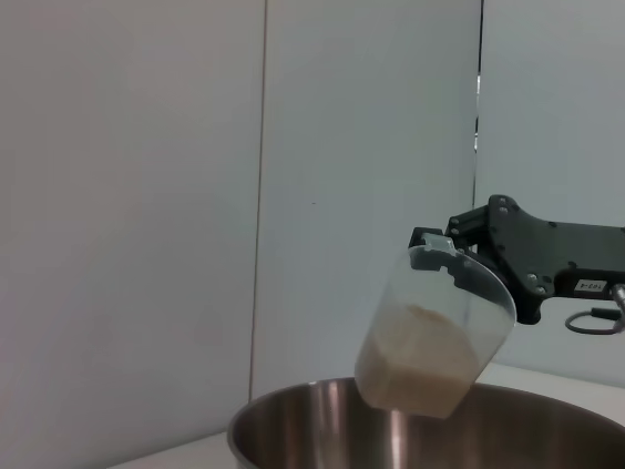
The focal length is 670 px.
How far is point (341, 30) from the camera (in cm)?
76.2
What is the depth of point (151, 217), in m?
0.574
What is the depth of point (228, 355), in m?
0.648
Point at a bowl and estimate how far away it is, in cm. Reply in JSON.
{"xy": [444, 430], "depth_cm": 47.1}
